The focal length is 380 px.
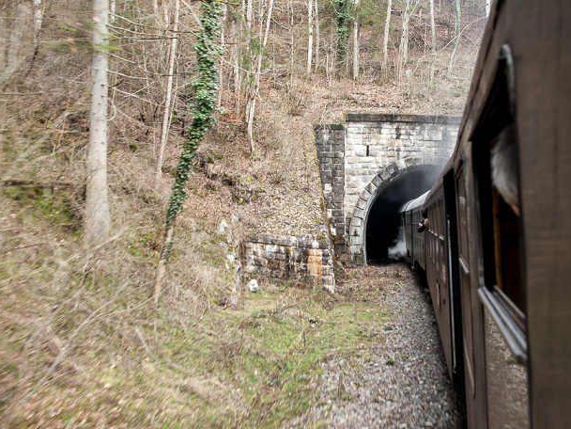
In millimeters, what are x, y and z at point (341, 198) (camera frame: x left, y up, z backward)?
(-2540, 745, -17206)

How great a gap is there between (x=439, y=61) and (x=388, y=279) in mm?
20481

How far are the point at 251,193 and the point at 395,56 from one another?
18.3 metres

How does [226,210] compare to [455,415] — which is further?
[226,210]

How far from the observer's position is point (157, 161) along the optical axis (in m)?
11.3

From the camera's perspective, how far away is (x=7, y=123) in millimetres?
5654

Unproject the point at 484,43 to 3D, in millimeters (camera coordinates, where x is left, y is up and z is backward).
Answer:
(-911, 781, -1734)

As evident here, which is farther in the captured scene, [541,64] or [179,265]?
[179,265]

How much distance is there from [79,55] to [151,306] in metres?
6.08

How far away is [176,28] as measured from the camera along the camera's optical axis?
10187 millimetres

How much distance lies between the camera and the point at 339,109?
18.7 meters

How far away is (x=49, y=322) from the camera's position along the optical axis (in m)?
4.60

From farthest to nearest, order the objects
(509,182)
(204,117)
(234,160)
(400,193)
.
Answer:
(400,193) > (234,160) > (204,117) > (509,182)

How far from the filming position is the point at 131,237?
8.20 m

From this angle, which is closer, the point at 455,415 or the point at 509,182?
the point at 509,182

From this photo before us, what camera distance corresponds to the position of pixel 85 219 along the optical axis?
676 centimetres

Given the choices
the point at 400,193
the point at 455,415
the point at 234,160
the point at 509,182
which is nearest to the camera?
the point at 509,182

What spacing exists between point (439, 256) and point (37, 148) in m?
6.58

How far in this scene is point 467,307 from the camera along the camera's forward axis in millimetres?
2936

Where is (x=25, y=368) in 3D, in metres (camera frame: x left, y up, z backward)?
(2.75, -1.63, -4.03)

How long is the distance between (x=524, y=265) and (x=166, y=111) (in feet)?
34.9

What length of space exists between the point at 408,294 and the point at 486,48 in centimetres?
1014

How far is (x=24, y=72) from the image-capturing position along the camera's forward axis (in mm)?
7052
